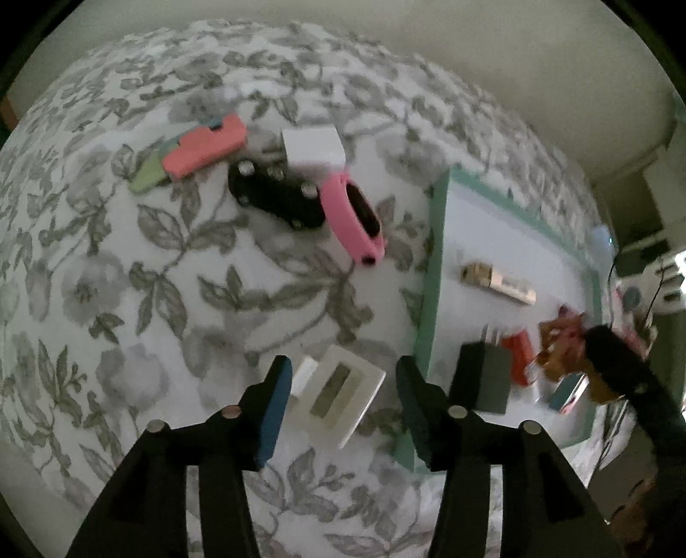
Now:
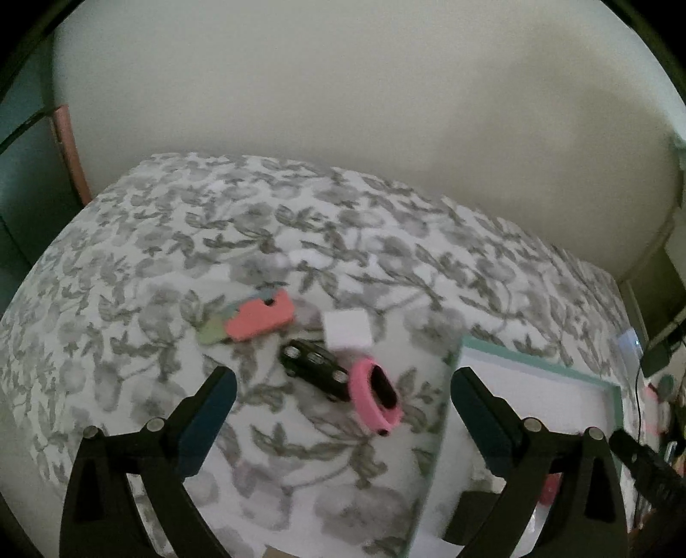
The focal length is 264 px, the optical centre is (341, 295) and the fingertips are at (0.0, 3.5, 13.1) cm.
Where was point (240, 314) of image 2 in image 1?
[180, 146]
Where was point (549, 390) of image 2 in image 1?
[533, 254]
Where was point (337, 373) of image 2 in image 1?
[305, 187]
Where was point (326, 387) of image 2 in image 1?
[288, 213]
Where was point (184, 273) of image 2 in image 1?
[116, 129]
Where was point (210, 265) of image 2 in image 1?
[146, 112]
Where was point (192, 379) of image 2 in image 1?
[126, 239]
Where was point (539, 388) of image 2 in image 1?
[523, 249]
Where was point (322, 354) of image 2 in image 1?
[283, 171]
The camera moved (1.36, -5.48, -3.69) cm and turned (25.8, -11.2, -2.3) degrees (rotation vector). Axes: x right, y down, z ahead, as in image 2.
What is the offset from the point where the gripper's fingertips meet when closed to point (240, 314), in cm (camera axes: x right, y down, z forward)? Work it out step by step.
Match in image 1: (180, 146)
Lens distortion: too large to triangulate
Estimated depth ≈ 24.1 cm
Right of the camera ≈ -9.8 cm
Down from the camera ≈ 1.9 cm
From the fingertips = (right, down, depth) − fingertips = (-9.8, 1.9, 24.1) − (0.0, 3.5, 13.1) = (-9.8, -1.6, 11.0) cm
Is that point where the fingertips would close? no
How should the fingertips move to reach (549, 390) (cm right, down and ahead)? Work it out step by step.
Match in image 1: (533, 254)
Lens distortion: too large to triangulate
Estimated depth ≈ 22.2 cm
Right of the camera ≈ 24.2 cm
Down from the camera ≈ 11.2 cm
From the fingertips = (right, down, depth) − fingertips = (24.2, 11.2, 22.2) − (0.0, 3.5, 13.1) = (24.2, 7.7, 9.1) cm
Is that point where the fingertips would close? no
